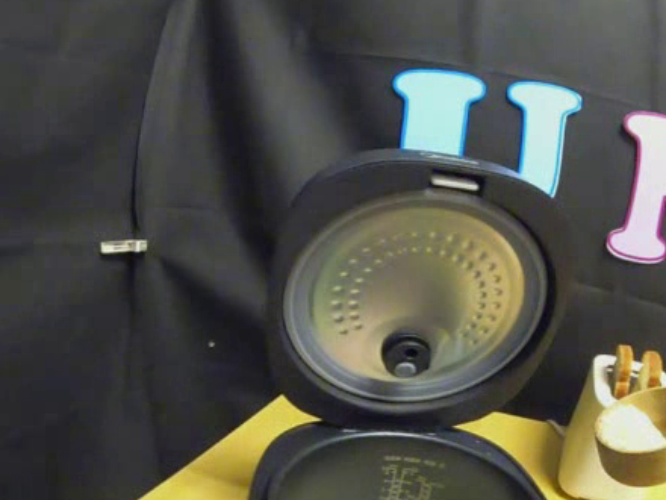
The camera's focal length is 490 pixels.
the spot at pixel (485, 337) observed depth	39 centimeters
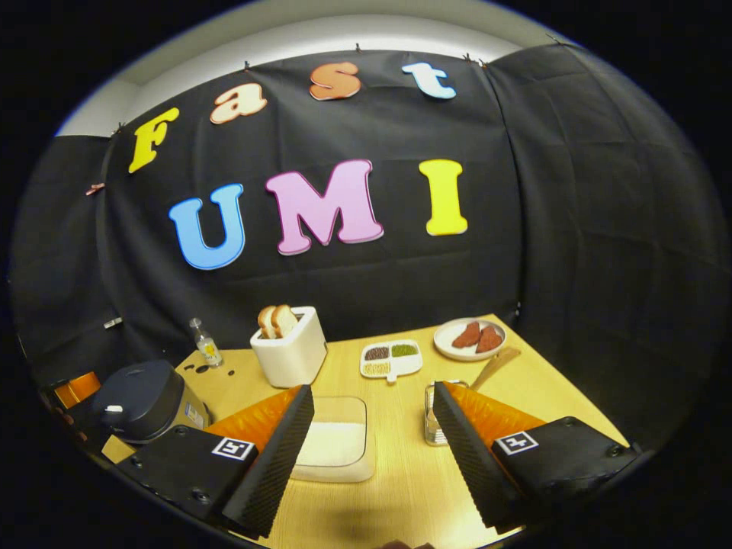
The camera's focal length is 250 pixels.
the spot at pixel (473, 271) observed depth	91 centimeters
